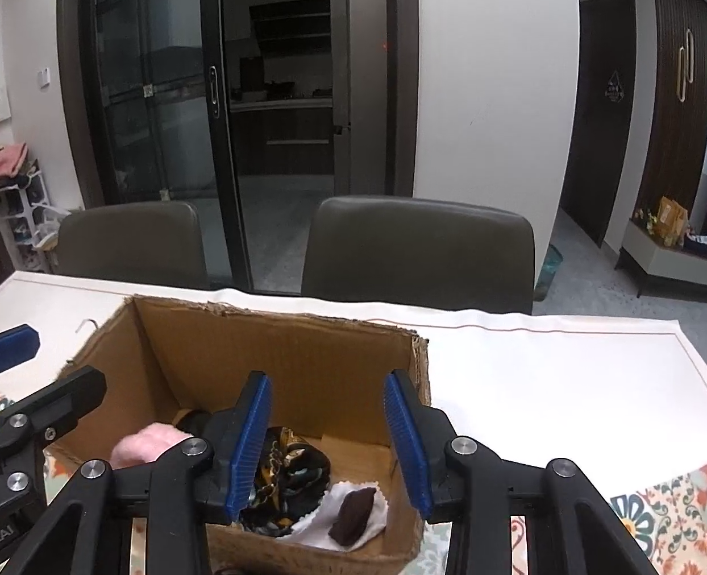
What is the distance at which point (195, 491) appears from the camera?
62 millimetres

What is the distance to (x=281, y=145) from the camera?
300.3 centimetres

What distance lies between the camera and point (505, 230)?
51.1 centimetres

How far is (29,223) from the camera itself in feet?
3.874

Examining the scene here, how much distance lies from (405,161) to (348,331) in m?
1.057

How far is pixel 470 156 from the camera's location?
1.117 meters

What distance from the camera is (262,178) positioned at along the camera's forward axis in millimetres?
3293

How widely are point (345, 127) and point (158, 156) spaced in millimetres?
840

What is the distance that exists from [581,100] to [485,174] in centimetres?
245.7

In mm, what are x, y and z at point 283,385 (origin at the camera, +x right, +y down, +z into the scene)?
(-55, 78, 267)

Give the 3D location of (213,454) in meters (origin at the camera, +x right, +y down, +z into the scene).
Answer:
(-0.034, 0.041, 0.074)

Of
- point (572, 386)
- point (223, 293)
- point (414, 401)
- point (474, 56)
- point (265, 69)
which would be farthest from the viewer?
point (265, 69)

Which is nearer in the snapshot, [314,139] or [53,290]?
[53,290]

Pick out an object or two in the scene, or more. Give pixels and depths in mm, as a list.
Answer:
- white tabletop [549,368]: 386 mm
- dark patterned scarf [289,472]: 238 mm
- open cardboard box [277,351]: 247 mm
- white cloth [373,525]: 225 mm

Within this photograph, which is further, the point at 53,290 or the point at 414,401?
the point at 53,290

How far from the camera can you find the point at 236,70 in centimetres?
277.2

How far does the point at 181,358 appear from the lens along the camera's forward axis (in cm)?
27.1
